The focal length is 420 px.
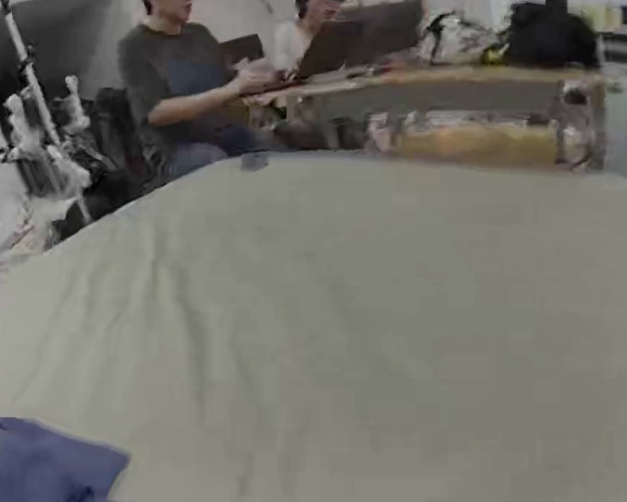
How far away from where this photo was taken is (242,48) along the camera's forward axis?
4.914m

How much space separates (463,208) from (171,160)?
113.7cm

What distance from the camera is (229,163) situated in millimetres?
1147

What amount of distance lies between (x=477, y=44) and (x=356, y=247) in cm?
83.4

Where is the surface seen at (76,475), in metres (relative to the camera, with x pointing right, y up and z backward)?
(-0.176, -0.170, -0.248)

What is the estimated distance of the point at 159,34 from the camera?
1.362 meters

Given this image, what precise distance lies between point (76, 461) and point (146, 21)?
156.8 cm

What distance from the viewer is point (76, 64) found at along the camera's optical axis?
15.283 feet

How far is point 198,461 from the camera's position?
264 millimetres

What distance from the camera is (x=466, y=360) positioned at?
32.8cm

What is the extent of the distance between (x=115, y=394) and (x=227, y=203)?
516 millimetres

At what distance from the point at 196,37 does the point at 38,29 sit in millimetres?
4363

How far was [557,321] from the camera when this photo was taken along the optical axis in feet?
1.164

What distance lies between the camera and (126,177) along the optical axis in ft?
9.035

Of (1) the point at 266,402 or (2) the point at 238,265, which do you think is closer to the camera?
(1) the point at 266,402

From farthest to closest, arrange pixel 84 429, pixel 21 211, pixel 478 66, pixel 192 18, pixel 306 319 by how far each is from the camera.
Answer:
pixel 192 18 → pixel 21 211 → pixel 478 66 → pixel 306 319 → pixel 84 429

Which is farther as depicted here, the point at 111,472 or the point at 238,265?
the point at 238,265

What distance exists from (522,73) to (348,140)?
0.769 metres

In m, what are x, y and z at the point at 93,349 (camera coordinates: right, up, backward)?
(-0.243, -0.105, -0.410)

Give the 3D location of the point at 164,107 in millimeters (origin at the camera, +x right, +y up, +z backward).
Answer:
(-482, 513, -1343)

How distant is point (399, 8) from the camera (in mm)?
1264

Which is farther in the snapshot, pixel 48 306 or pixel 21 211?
pixel 21 211

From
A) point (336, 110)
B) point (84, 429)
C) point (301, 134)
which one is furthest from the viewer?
point (301, 134)
